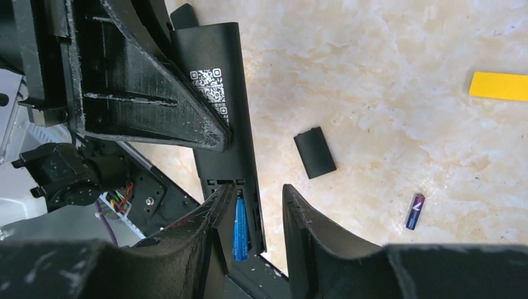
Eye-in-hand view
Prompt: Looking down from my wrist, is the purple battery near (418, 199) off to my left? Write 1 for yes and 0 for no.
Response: 0

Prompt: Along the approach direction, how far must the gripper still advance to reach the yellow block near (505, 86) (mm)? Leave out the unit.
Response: 148

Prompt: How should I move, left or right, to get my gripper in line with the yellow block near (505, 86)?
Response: right

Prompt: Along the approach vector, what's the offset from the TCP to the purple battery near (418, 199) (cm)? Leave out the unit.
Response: 8.3

